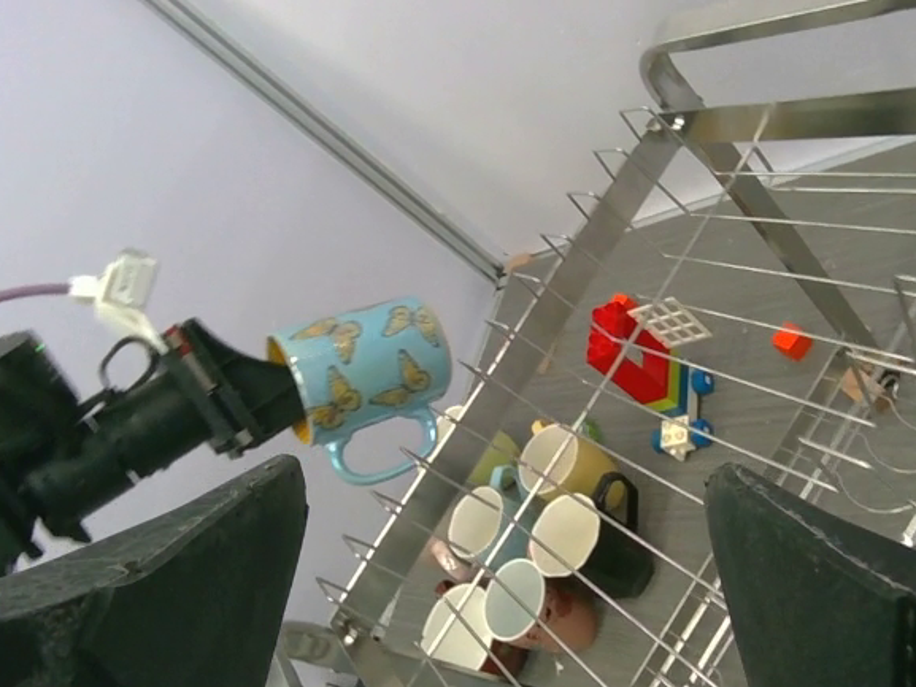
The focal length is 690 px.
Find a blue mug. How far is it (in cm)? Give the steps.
Position in the image: (369, 356)
Edge pixels: (307, 414), (452, 366)
Span in the image = sqrt((452 - 307)**2 + (414 - 366)**2) = 153 px
Physical span ~ 11.0 cm
Distance from the camera = focal length * physical span / span in the image = 690 * 11.0 / 153 = 49.6 cm
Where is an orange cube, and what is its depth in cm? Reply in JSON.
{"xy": [789, 341], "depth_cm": 68.8}
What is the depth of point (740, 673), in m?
0.59
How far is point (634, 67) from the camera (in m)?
0.79
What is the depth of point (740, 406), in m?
0.72
